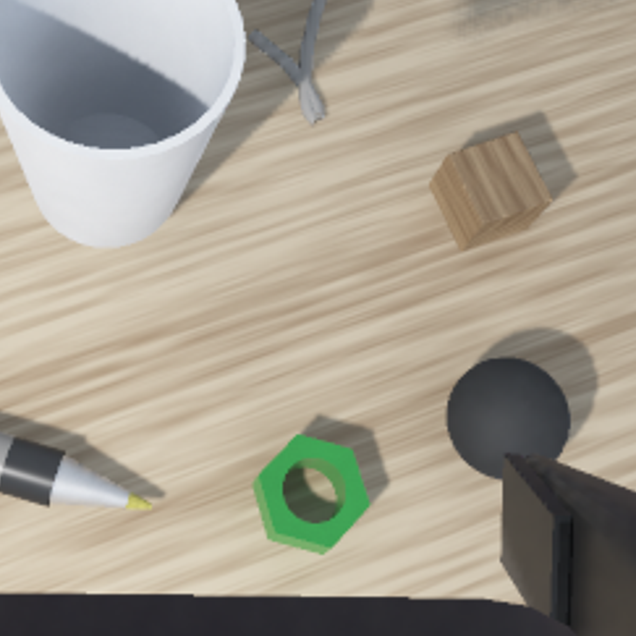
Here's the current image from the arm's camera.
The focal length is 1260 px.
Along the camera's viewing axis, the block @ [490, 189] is 44.3 cm out.
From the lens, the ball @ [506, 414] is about 40.9 cm away.
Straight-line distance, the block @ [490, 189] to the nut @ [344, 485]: 11.4 cm.
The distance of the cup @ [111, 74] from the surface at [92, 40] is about 2.2 cm.
